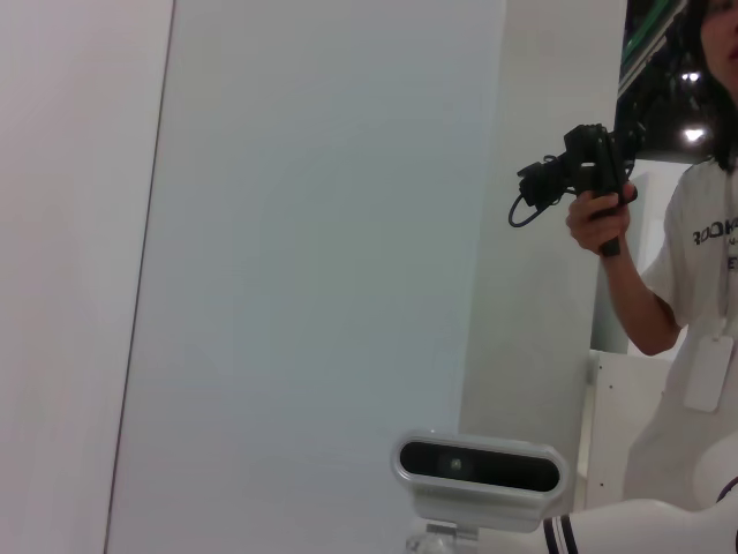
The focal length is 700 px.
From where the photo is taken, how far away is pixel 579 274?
187.0cm

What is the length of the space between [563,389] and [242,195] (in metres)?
1.266

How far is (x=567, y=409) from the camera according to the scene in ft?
5.980

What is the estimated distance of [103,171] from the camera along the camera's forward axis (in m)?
0.724

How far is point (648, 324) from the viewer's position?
109.2 centimetres

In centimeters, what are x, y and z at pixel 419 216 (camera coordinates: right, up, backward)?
(6.7, 7.5, -81.6)

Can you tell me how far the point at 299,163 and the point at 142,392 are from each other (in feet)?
1.054

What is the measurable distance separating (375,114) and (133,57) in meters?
0.273

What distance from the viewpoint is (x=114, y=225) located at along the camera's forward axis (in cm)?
75.5

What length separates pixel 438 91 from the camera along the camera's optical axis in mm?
827

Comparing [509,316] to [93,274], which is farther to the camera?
[509,316]

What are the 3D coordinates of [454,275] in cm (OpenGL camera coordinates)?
(10.8, 0.6, -80.9)

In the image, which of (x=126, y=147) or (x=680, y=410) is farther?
(x=680, y=410)

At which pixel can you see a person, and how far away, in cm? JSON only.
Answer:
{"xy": [691, 278], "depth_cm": 105.9}

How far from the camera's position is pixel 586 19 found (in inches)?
77.09

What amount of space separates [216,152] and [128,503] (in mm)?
415

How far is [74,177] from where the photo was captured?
673mm

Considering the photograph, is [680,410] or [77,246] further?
[680,410]
